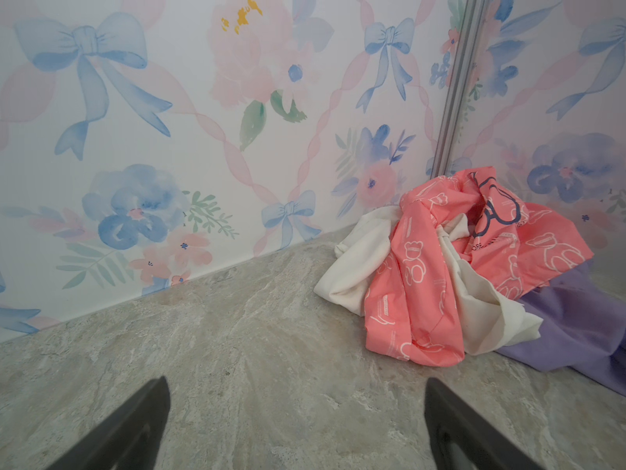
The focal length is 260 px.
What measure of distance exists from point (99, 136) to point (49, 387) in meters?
0.33

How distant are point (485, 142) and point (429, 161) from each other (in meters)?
0.14

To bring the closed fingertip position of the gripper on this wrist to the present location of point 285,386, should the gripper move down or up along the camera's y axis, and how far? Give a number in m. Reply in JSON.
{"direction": "down", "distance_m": 0.126}

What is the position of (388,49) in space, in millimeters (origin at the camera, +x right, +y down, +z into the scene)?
(163, -382, 603)

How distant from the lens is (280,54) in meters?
0.48

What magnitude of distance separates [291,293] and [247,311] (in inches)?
3.29

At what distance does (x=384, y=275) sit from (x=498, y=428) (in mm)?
210

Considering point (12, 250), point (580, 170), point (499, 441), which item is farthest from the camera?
point (580, 170)

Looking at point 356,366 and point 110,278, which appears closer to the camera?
point 356,366

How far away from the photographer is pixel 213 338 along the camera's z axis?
38.6 centimetres

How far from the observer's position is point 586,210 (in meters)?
0.61

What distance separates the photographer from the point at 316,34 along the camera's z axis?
19.90 inches

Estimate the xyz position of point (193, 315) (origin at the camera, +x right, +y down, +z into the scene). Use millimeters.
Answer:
(-201, 127, 423)

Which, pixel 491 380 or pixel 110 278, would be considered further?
pixel 110 278

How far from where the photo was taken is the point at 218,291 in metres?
0.47

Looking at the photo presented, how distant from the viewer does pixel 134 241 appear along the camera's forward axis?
0.45 m

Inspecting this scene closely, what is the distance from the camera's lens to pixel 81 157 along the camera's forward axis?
1.213 feet

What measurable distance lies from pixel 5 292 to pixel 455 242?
0.69 meters

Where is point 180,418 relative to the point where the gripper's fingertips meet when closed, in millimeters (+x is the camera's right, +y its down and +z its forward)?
(-146, 146, 197)

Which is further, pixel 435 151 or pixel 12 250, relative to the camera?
pixel 435 151

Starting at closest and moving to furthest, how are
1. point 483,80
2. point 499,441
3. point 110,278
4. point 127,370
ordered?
point 499,441
point 127,370
point 110,278
point 483,80

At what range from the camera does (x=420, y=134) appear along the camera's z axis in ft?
2.49

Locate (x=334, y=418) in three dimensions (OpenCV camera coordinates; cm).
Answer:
(2.3, 19.6, 29.7)

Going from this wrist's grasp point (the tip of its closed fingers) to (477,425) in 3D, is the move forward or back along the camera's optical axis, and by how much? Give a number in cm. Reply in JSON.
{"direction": "back", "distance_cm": 2.1}

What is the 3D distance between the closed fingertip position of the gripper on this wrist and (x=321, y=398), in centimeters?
26.0

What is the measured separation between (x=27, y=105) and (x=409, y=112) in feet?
2.44

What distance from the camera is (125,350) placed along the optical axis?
36.3cm
